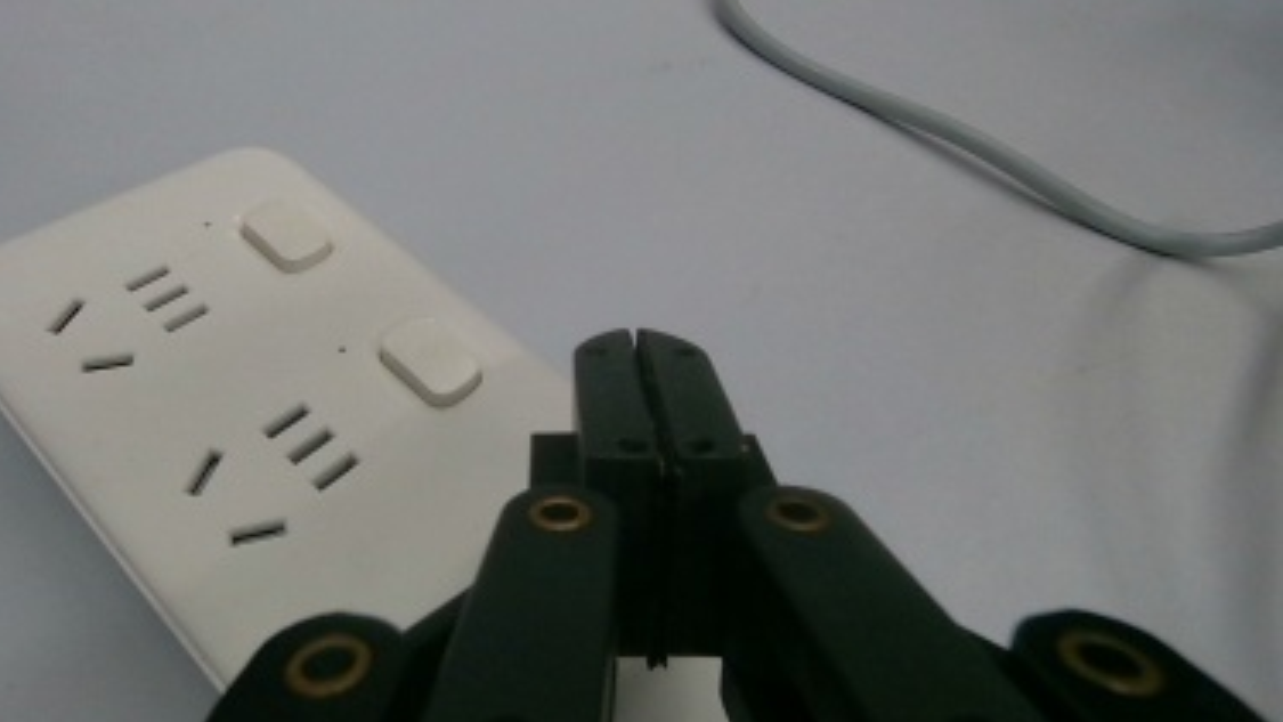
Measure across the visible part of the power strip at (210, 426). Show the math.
True size ≈ 7.0 cm
Endpoints: (89, 522), (417, 264)
Size in pixels = √((417 − 89)² + (522 − 264)²) = 417 px
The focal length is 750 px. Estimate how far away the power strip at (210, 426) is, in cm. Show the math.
Distance from the camera = focal length × true size / size in pixels = 750 × 7.0 / 417 = 12.6 cm
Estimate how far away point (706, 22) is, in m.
0.29
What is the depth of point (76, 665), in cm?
12.0
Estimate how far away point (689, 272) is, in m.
0.20
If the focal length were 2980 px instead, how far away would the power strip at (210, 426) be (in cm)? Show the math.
Distance from the camera = focal length × true size / size in pixels = 2980 × 7.0 / 417 = 50.0 cm
